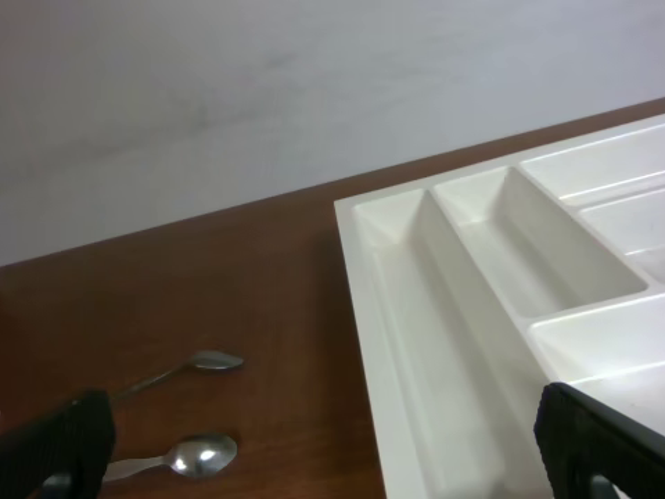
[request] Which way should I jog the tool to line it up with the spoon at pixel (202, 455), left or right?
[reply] left
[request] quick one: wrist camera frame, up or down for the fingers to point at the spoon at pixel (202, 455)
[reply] down
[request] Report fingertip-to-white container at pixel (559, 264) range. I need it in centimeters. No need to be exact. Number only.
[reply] 32
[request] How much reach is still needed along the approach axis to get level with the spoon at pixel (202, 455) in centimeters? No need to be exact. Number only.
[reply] 12
